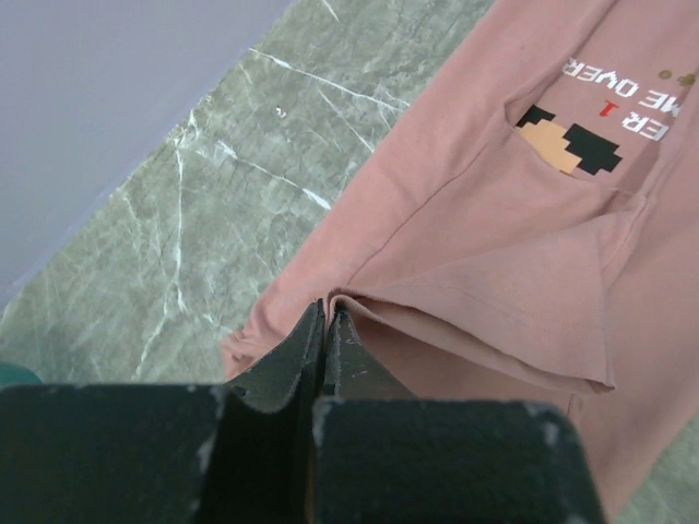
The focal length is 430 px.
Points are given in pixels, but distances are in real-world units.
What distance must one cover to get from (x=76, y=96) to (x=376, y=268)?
29.0cm

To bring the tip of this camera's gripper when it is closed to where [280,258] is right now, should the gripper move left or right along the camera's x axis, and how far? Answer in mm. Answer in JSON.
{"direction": "left", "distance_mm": 48}

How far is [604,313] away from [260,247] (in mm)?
248

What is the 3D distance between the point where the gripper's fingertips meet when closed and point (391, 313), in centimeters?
3.4

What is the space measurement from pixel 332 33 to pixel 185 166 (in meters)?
0.19

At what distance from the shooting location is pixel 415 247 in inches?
12.00

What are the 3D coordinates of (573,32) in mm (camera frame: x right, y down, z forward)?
(170, -175, 317)

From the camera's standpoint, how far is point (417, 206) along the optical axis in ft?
1.03

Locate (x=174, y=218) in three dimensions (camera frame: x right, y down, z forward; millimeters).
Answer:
(-159, -42, 389)

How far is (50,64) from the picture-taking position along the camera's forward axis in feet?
1.08

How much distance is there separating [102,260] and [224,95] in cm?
19.7

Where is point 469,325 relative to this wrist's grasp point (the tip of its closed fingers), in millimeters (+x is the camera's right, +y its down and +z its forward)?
(60, 10, 42)

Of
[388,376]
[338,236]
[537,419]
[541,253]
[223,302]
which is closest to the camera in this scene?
[537,419]

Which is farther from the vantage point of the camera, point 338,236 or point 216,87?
point 216,87

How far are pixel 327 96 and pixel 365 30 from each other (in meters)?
0.07

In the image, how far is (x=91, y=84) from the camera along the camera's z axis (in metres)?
0.36

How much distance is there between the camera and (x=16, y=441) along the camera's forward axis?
0.03 m

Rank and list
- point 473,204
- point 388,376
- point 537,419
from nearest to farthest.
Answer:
point 537,419 < point 388,376 < point 473,204

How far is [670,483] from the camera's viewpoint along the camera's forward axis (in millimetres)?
229

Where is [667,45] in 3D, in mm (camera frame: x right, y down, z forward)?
(226, -155, 299)

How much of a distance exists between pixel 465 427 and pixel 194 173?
0.41 m

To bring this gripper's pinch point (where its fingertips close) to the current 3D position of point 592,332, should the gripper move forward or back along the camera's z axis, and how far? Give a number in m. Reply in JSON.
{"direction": "forward", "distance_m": 0.081}

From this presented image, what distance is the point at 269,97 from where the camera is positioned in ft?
1.31

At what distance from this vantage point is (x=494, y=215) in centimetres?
29.4

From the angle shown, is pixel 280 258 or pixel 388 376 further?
pixel 280 258

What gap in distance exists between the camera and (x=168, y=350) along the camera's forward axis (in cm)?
34.8

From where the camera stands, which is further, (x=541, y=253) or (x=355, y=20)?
(x=355, y=20)
